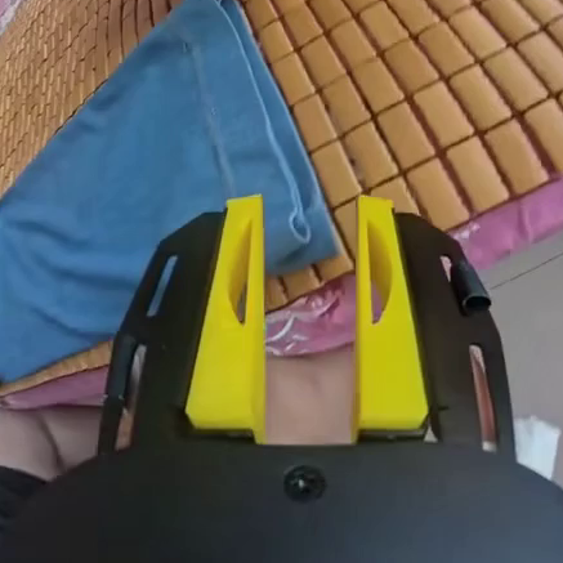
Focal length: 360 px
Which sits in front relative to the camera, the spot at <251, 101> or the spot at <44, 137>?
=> the spot at <251, 101>
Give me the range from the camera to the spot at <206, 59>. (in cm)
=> about 26.1 cm
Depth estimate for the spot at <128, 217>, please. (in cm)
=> about 30.5 cm
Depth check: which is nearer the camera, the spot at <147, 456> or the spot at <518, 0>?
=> the spot at <147, 456>
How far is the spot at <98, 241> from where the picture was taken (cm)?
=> about 32.6 cm
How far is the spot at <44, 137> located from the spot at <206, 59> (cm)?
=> about 31.2 cm
